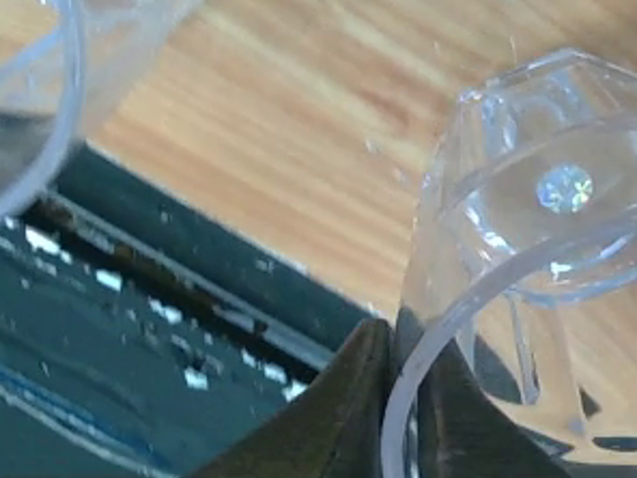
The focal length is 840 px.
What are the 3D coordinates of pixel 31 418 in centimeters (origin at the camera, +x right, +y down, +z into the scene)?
(-9.8, 6.2, 30.7)

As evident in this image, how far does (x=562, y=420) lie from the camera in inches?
9.49

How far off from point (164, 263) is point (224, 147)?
50 mm

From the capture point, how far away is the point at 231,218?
243mm

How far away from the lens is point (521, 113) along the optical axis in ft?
0.647

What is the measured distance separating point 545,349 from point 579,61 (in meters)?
0.086

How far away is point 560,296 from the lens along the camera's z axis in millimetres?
225

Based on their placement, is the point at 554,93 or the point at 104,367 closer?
the point at 554,93

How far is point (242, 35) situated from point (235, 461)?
14.7 cm

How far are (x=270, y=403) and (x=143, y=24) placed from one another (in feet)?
0.416

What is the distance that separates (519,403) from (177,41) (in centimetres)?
13.9

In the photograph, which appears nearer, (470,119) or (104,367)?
(470,119)

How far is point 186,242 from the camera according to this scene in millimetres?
258

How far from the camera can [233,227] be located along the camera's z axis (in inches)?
9.63

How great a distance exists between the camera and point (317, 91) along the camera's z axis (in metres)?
0.216

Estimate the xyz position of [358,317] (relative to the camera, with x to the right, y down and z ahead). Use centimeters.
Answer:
(1.3, 2.4, 25.4)

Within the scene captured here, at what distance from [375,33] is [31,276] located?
141mm

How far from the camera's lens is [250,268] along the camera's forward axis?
0.840ft

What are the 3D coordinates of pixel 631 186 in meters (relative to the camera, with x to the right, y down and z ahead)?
(0.074, -0.012, 0.189)

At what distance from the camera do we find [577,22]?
0.618ft
